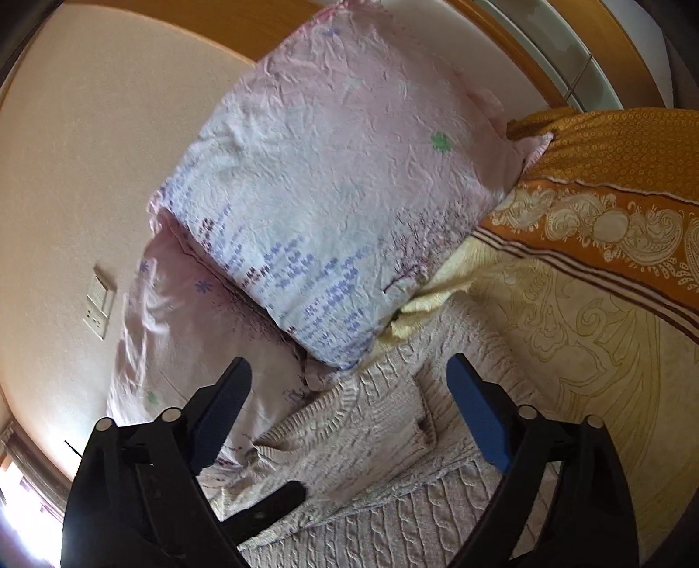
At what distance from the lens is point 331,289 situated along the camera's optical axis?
308mm

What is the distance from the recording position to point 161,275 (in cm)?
32.3

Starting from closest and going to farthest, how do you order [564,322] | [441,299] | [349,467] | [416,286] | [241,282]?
[564,322]
[349,467]
[441,299]
[416,286]
[241,282]

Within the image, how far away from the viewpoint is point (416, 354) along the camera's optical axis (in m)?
0.248

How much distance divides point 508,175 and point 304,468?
41.4 cm

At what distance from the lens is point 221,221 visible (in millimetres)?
303

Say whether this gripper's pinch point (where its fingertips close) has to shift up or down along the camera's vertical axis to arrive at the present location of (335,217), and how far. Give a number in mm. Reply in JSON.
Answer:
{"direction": "up", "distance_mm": 103}

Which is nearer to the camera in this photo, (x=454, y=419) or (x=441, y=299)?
(x=454, y=419)

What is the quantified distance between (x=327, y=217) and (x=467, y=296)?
0.511 ft

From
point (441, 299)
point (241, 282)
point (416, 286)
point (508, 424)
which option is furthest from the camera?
point (241, 282)

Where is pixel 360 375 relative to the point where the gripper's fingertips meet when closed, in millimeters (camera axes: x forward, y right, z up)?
(173, 12, -71)

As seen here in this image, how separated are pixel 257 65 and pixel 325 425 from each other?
0.462 m

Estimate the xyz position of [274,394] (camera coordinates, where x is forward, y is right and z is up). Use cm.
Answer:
(34.1, -10.4, -15.4)

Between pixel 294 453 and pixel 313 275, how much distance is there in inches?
9.38

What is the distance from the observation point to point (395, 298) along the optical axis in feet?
1.019

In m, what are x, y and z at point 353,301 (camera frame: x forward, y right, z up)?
(0.311, 0.005, -0.021)

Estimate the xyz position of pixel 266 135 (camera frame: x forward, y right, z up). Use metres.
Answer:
(0.256, -0.092, 0.164)

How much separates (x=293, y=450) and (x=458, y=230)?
0.353 m

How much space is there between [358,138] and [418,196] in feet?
0.278

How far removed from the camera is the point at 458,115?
9.23 inches

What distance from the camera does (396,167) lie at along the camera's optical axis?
0.805 ft

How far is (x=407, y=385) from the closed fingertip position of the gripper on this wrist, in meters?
0.105

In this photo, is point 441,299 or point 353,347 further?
point 353,347

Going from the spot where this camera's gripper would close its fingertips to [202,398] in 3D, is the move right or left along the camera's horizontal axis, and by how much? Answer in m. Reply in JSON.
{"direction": "left", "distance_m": 0.054}

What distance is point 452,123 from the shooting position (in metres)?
0.235

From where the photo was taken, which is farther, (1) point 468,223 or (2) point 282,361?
(2) point 282,361

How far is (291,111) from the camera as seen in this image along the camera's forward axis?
0.243 meters
